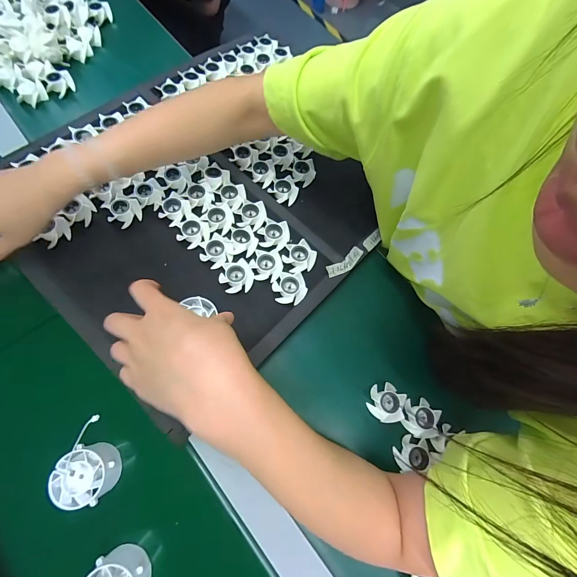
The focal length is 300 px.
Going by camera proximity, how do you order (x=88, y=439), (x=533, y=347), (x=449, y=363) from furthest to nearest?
(x=88, y=439), (x=449, y=363), (x=533, y=347)

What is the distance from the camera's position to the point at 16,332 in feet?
1.14

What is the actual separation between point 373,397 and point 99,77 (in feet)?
2.12

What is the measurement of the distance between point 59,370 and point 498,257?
18.81 inches

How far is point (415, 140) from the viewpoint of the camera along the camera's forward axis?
0.827 feet

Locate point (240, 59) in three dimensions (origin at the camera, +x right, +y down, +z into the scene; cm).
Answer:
(-7.9, -38.2, 49.4)

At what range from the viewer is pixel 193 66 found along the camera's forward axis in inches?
18.38

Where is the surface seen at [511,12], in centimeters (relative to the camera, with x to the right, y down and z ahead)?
(12.7, -15.8, 16.9)

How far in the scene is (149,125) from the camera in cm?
29.5

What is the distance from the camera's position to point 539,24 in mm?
165

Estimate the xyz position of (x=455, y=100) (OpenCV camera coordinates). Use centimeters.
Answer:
(11.4, -12.8, 20.2)

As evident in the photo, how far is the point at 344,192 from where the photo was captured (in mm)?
431

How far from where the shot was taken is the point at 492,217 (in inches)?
8.93

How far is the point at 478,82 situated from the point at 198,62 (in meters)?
0.45

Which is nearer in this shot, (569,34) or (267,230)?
(569,34)

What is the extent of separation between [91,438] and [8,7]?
687 mm

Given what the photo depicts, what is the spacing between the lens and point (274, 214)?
1.313ft

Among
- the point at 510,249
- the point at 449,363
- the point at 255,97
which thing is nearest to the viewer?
the point at 510,249

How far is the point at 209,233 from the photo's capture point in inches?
15.28

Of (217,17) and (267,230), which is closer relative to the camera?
(267,230)

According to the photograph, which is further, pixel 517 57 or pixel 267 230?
pixel 267 230

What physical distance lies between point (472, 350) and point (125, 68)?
66.1 centimetres

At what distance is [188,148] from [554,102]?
313mm
